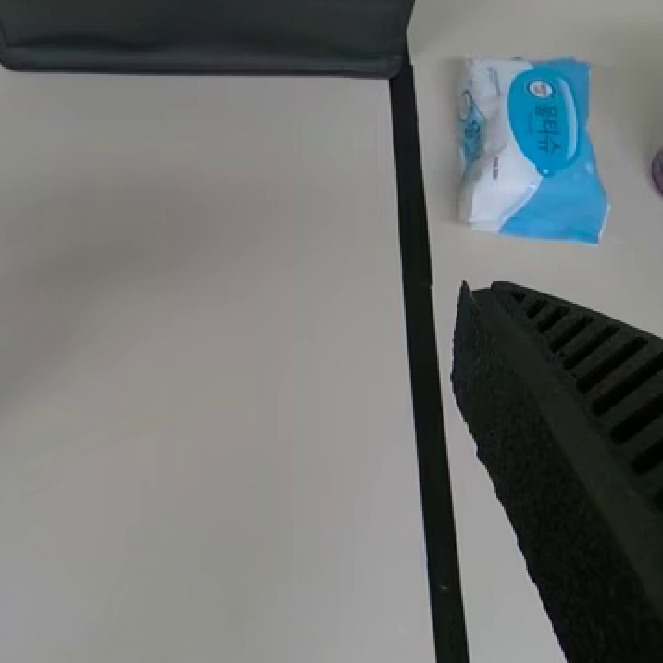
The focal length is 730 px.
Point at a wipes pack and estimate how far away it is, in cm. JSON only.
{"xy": [530, 175], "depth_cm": 44.7}
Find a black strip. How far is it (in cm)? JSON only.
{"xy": [408, 149], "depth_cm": 51.4}
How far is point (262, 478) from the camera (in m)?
0.418
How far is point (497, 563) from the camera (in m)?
0.402
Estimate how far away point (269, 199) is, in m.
0.494
